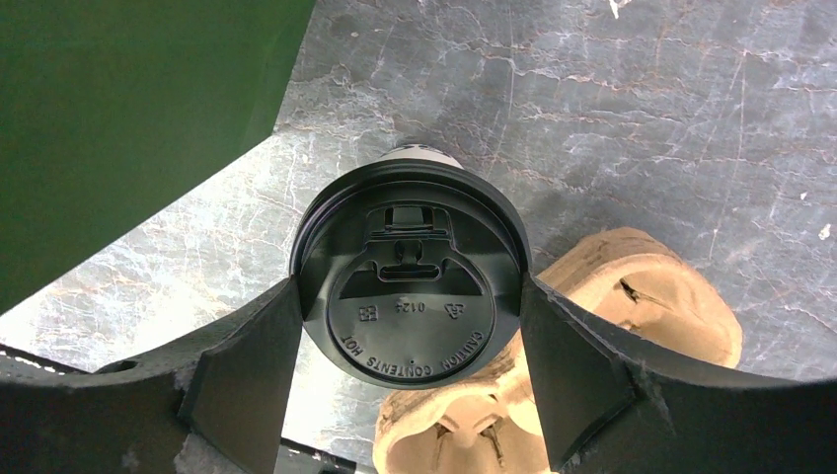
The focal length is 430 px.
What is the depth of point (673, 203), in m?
0.265
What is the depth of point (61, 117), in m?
0.084
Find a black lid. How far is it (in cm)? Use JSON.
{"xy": [411, 252], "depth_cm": 13.6}
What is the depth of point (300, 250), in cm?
14.2
